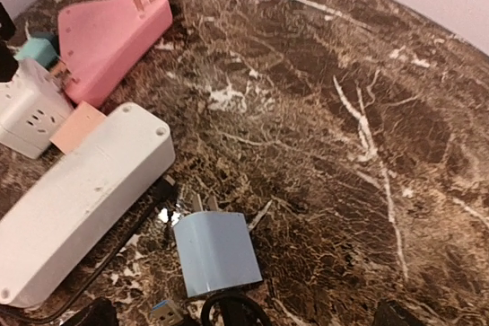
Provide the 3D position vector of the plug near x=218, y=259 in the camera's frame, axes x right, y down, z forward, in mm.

(-13, 48, 148)

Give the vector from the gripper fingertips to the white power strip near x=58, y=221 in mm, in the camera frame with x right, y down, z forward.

(-111, -18, 65)

